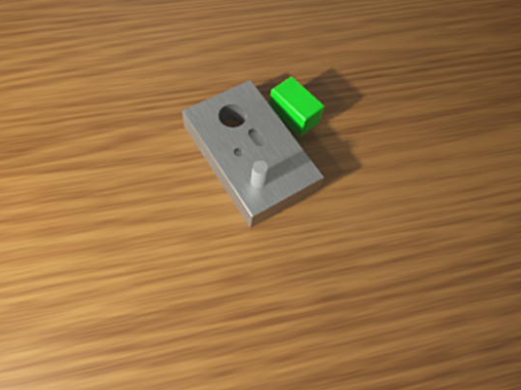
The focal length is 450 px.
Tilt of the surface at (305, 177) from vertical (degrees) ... 90
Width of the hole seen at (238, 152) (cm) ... 1
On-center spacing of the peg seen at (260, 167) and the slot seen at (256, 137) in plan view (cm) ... 5
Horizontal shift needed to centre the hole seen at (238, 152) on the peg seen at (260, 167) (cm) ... 4
